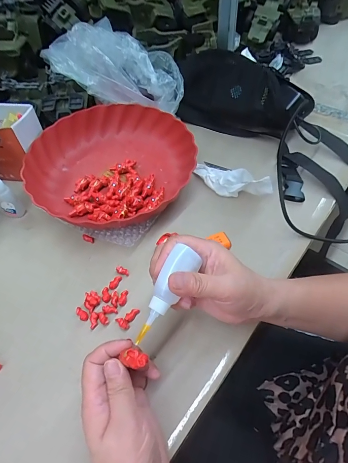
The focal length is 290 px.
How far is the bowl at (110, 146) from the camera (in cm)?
44.7
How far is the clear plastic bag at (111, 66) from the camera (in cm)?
48.1
